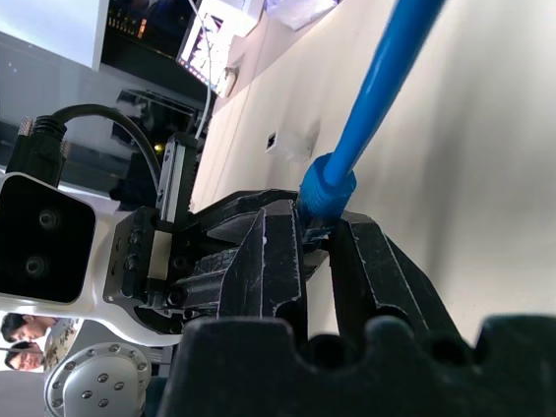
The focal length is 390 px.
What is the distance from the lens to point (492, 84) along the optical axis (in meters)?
0.17

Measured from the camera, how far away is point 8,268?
0.458 ft

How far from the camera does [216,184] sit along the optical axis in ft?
1.78

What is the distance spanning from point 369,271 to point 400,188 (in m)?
0.14

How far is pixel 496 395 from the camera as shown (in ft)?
0.17

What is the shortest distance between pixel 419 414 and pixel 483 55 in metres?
0.18

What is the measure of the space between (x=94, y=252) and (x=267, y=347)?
0.470 ft

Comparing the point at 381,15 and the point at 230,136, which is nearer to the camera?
the point at 381,15

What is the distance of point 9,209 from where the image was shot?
13.8 cm

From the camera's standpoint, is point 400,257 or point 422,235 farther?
point 422,235

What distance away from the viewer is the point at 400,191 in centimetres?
20.7

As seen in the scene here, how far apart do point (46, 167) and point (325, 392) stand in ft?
0.59

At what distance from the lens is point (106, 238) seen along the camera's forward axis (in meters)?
0.18

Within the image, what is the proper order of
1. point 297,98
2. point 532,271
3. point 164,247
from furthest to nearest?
point 297,98
point 164,247
point 532,271

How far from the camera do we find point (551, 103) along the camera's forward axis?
0.15m

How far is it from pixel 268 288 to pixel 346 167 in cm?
3.0

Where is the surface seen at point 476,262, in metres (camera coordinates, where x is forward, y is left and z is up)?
(0.158, -0.081, -0.022)

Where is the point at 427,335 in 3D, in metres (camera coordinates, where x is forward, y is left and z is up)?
(0.065, -0.025, -0.021)

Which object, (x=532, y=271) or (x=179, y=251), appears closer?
(x=532, y=271)

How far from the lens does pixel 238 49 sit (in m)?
0.65

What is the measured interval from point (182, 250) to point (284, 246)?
0.10m

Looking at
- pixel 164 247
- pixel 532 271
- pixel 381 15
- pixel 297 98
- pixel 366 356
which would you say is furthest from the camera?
pixel 297 98

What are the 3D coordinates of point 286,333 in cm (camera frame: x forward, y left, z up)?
(6.1, -0.1, -2.0)
